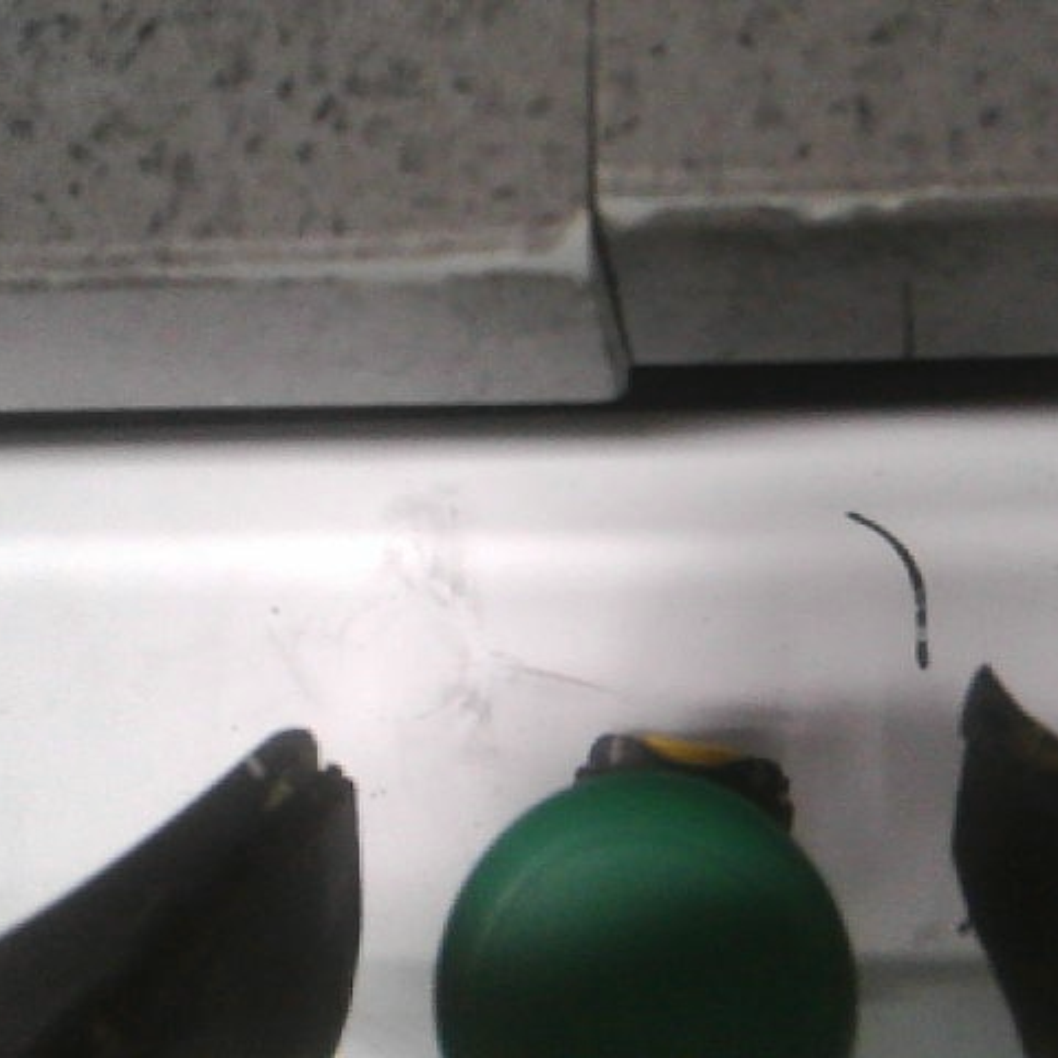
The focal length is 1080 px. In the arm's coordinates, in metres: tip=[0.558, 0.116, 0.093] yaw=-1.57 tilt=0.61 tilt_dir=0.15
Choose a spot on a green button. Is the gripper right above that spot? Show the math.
Green button: pixel (646, 940)
Going straight down, the gripper lands at: (655, 801)
Offset right in the image ≈ 0.000 m
Offset up in the image ≈ -0.011 m
Image right, in the arm's axes = (cos(yaw), sin(yaw)) = (cos(-1.57), sin(-1.57)) = (0.001, -1.000)
Image up, in the arm's axes = (-sin(yaw), cos(yaw)) = (1.000, 0.001)
Move = offset right · image right + offset up · image up = 0.000 · (0.001, -1.000) + (-0.011) · (1.000, 0.001) = (-0.011, 0.000) m
New position = tip + move = (0.558, 0.116) + (-0.011, 0.000) = (0.547, 0.116) m
Length of the move = √((-0.011)² + 0.000²) = 0.011 m
Lined up (within 0.02 m)? 0.011 < 0.02, so yes
